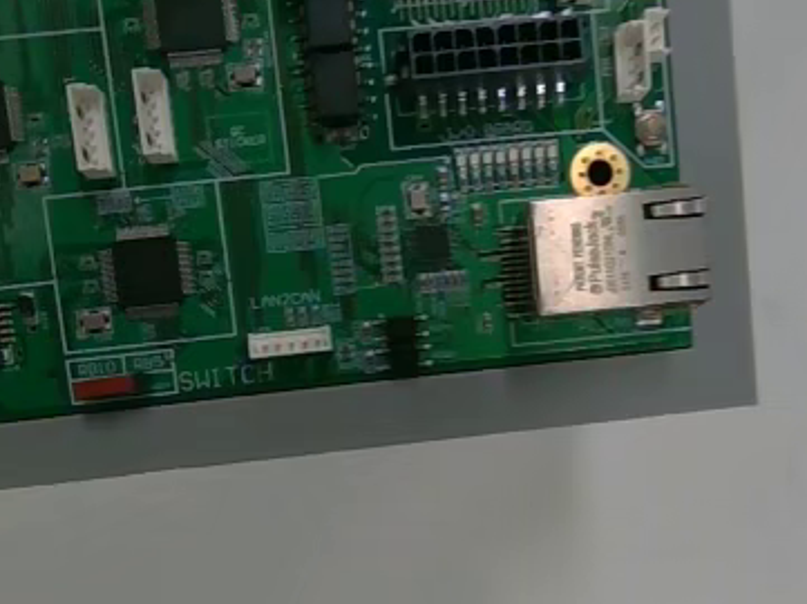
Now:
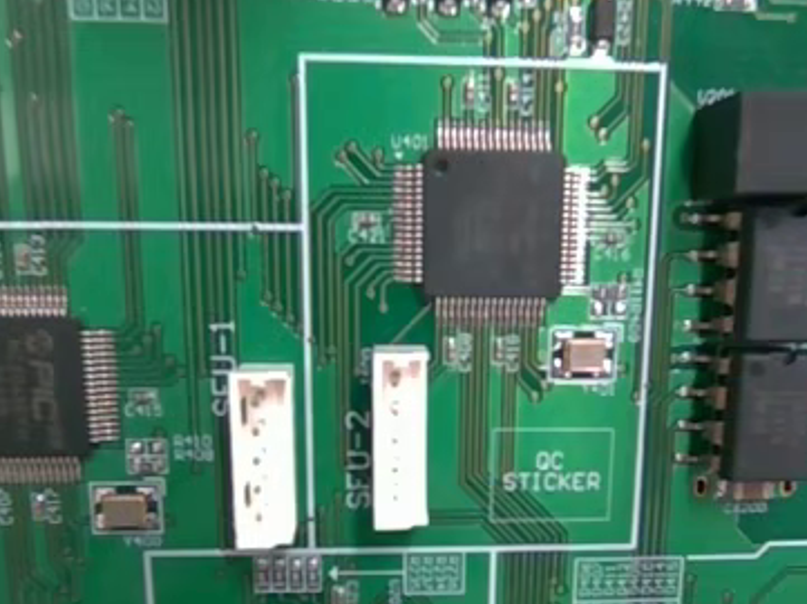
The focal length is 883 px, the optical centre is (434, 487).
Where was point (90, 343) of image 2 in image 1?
[7, 92]
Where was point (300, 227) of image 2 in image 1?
[100, 28]
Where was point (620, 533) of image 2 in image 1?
[280, 166]
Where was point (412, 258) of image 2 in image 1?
[154, 36]
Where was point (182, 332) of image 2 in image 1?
[50, 83]
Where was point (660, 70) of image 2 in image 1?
out of view
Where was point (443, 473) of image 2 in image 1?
[185, 142]
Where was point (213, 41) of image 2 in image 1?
out of view
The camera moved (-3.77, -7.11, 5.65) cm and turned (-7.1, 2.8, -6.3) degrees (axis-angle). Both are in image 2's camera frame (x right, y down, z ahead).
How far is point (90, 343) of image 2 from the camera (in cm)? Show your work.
Match in image 1: (7, 92)
Lens distortion: small
Corrected for the turn = (7, 92) rotated by (7.1, -2.8, 6.3) degrees = (-23, -113)
Disparity in y = -113 − 343 = -456 px
Pixels from centre = -113 − 487 = -600 px
Depth = (focal length × move down − pixels from centre × move ahead) ÷ disparity = (883 × (-7.11) − (-600) × 5.65) ÷ (-456) = (-6278.13 − (-3390)) ÷ (-456) = -2888.13 ÷ (-456) = 6.3 cm
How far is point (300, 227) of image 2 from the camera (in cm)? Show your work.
Match in image 1: (100, 28)
Lens distortion: small
Corrected for the turn = (100, 28) rotated by (7.1, -2.8, 6.3) degrees = (85, -174)
Disparity in y = -174 − 227 = -401 px
Pixels from centre = -174 − 487 = -661 px
Depth = (focal length × move down − pixels from centre × move ahead) ÷ disparity = (883 × (-7.11) − (-661) × 5.65) ÷ (-401) = (-6278.13 − (-3734.65)) ÷ (-401) = -2543.48 ÷ (-401) = 6.3 cm
